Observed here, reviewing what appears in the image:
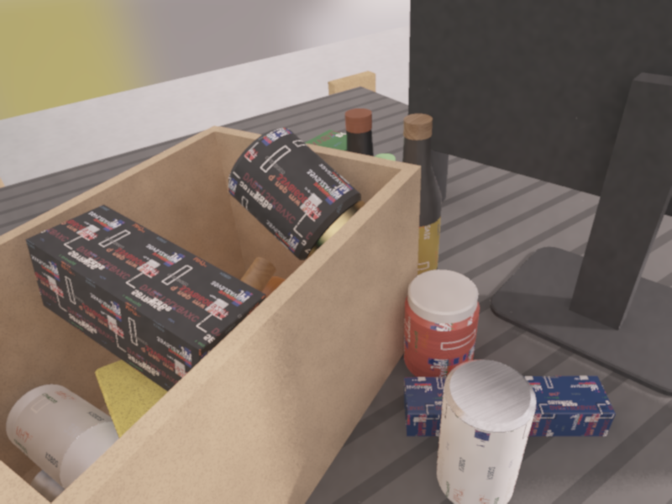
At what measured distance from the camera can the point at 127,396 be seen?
1.258ft

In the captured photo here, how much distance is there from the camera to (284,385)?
346mm

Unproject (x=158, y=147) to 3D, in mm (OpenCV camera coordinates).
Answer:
(-394, -232, 1100)

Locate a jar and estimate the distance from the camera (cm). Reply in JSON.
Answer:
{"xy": [439, 322], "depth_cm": 47.3}

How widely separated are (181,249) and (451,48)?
0.38 m

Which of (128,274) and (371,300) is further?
(371,300)

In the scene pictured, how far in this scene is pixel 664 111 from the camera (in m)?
0.43

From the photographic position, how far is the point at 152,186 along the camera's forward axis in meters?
0.51

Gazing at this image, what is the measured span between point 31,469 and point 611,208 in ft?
2.04

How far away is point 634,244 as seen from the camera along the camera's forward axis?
1.633 feet

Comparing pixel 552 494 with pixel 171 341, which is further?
pixel 552 494

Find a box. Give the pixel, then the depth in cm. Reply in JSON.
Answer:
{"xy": [138, 292], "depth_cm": 35.3}

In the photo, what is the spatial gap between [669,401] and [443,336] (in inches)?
9.29

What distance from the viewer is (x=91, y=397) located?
0.51m

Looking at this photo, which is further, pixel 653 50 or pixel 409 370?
pixel 409 370

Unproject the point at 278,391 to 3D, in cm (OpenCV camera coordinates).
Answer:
(-3.9, 9.5, 34.1)

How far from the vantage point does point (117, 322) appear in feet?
1.19

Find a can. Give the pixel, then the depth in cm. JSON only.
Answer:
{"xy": [483, 432], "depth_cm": 34.9}

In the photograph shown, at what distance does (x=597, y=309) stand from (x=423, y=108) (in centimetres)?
31.4

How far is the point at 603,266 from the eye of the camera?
0.53 m
